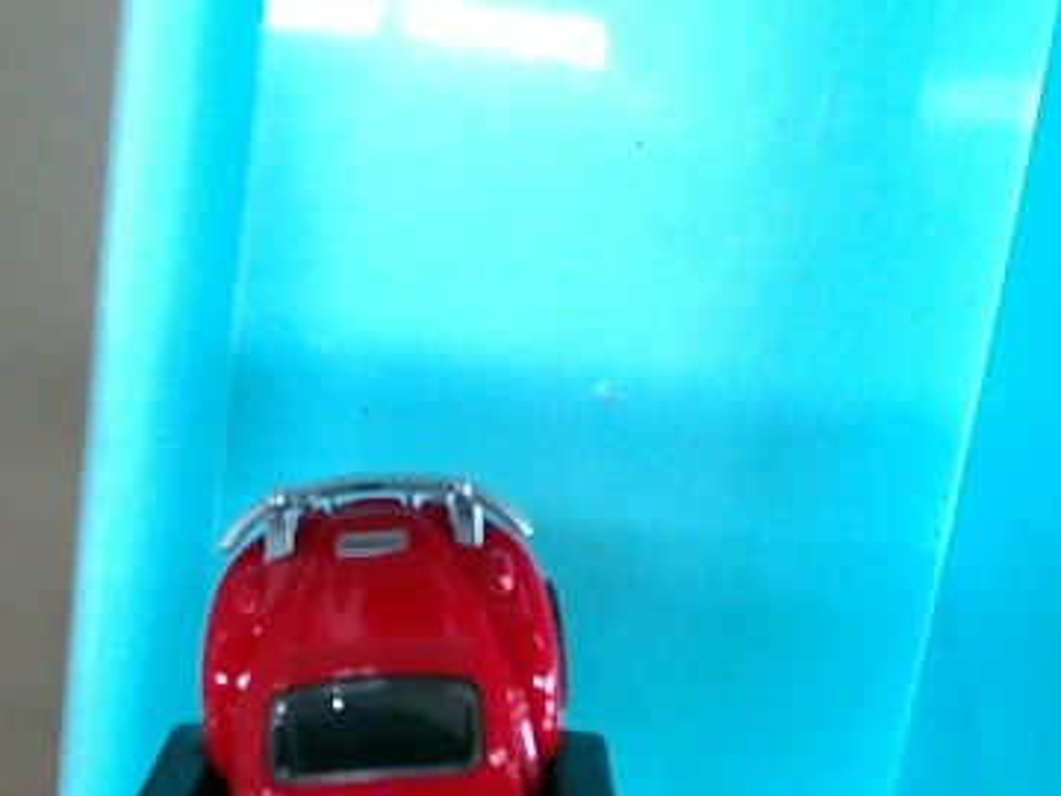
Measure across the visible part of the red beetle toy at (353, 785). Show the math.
Physical size ~ 3.6 cm
Edges: (225, 785), (540, 785)
Size in the image = 540 - 225 = 315 px
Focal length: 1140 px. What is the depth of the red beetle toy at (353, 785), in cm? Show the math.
Distance from the camera = focal length * physical size / size in the image = 1140 * 3.6 / 315 = 13.0 cm
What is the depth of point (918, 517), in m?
0.342
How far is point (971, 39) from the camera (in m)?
0.320
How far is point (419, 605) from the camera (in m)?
0.135
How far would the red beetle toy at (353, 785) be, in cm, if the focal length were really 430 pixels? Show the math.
Distance from the camera = focal length * physical size / size in the image = 430 * 3.6 / 315 = 4.9 cm
